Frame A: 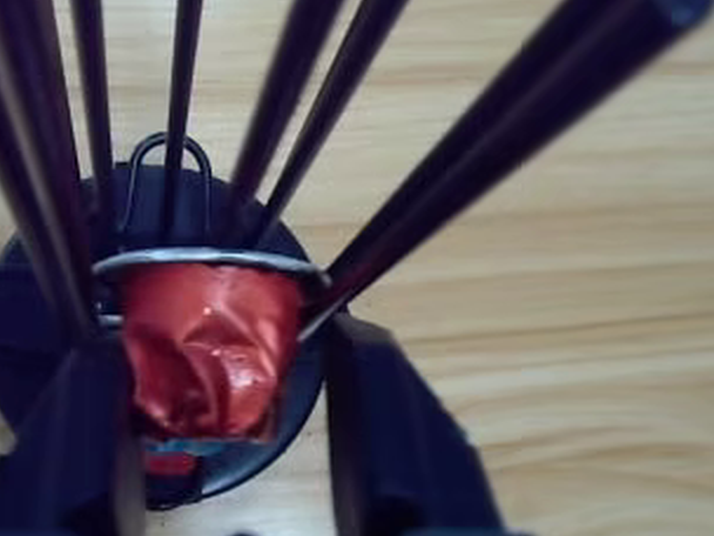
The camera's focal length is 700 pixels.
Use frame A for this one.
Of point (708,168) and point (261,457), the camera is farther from point (708,168).
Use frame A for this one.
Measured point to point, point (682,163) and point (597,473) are 13 cm apart.
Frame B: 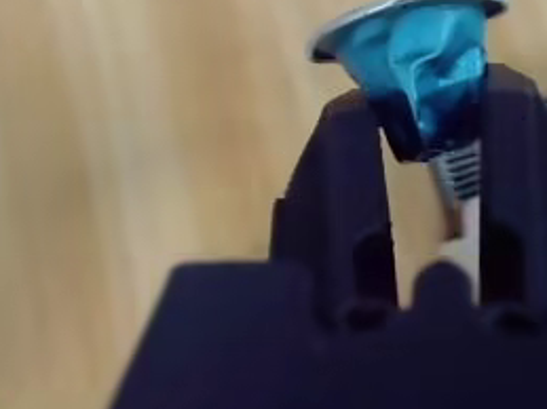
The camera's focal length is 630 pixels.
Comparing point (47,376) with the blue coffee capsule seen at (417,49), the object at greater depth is point (47,376).
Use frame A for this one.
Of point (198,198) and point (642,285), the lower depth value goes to point (198,198).
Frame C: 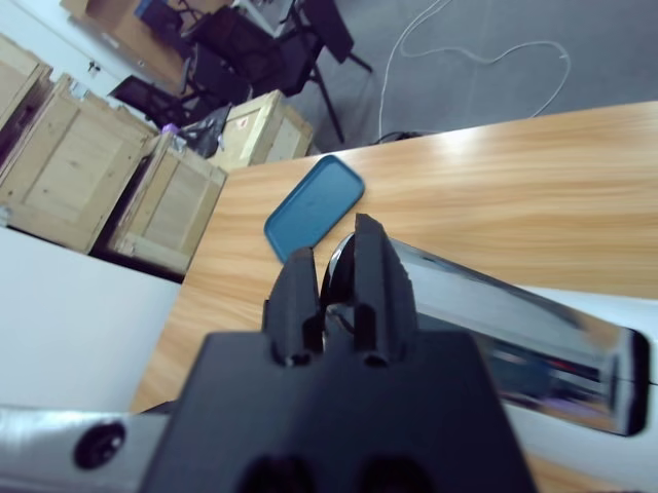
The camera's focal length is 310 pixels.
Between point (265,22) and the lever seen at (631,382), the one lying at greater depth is point (265,22).
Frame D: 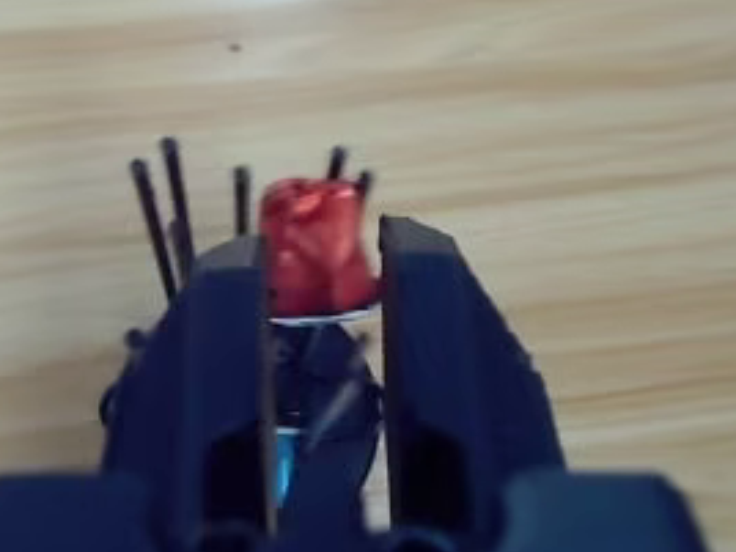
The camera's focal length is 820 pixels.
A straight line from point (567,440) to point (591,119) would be 16 cm long.
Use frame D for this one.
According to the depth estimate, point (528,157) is 40 cm from the camera.
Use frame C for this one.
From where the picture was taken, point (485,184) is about 46 cm away.
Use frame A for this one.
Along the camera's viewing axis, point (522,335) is 26 cm out.
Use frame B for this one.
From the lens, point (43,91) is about 43 cm away.
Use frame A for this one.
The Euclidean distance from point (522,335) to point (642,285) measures 5 cm.
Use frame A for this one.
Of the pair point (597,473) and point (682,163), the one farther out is point (682,163).
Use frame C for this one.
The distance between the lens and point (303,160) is 75 cm.
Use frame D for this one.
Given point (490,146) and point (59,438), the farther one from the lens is point (490,146).
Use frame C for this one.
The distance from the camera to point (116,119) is 105 cm.
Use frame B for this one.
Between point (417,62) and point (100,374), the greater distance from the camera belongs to point (100,374).
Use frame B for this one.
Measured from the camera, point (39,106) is 43 cm away.
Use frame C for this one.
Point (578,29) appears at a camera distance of 128 cm.
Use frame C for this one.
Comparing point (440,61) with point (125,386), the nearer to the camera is point (125,386).
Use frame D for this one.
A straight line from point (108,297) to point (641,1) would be 31 cm long.
